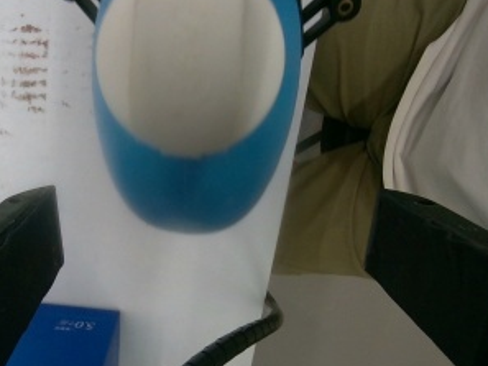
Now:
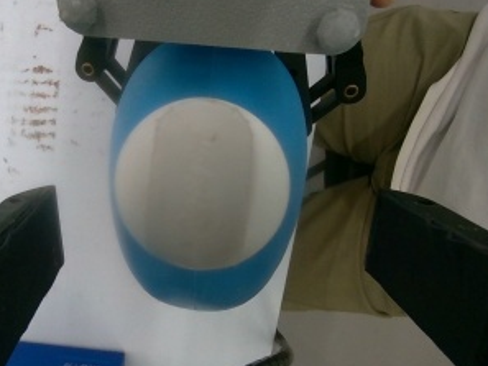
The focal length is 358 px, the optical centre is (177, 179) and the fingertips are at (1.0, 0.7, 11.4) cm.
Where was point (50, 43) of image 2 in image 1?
[37, 1]
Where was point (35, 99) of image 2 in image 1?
[24, 59]
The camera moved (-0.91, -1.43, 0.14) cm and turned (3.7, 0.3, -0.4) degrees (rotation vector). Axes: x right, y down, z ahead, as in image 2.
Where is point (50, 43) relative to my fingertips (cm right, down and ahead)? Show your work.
In image 1: (37, 1)
Lens distortion: small, but there's too little parallax to triangulate reliably
Depth ~ 29.9 cm
Right of the camera ~ -10.7 cm
Down from the camera ~ -11.5 cm
Offset = (right, down, depth) - fingertips = (-10.7, -11.5, 29.9) - (1.0, 0.7, 11.4) = (-11.7, -12.2, 18.5) cm
Is that point where the fingertips would close? no
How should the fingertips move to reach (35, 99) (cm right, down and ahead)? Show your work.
In image 1: (24, 59)
Lens distortion: small
With the camera's turn undone = (24, 59) rotated by (-3.7, -0.3, 0.4) degrees = (26, 83)
Shift in y = 83 - 99 = -16 px
Pixels from centre = 83 - 179 = -96 px
Depth = (focal length * move down - pixels from centre * move ahead) / shift = (358 * (-1.43) - (-96) * 0.14) / (-16) = (-511.94 - (-13.44)) / (-16) = -498.5 / (-16) = 31.2 cm
Right of the camera = (x - centre x) * depth / focal length = (35 - 177) * 31.2 / 358 = -12.4 cm
Down from the camera = (y - centre y) * depth / focal length = (99 - 179) * 31.2 / 358 = -7.0 cm
Offset = (right, down, depth) - fingertips = (-12.4, -7.0, 31.2) - (1.0, 0.7, 11.4) = (-13.4, -7.7, 19.8) cm
Is that point where the fingertips would close? no
